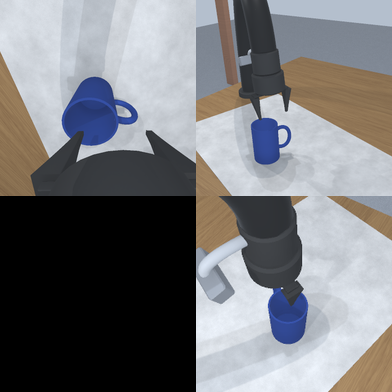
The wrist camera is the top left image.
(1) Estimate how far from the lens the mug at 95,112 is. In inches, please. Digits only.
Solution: 10
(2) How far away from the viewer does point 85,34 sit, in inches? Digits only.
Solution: 8
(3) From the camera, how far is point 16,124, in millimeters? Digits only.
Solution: 289
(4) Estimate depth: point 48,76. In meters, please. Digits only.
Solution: 0.24
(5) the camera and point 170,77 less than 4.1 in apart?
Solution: nope
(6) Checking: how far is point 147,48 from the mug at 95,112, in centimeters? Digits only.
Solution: 15
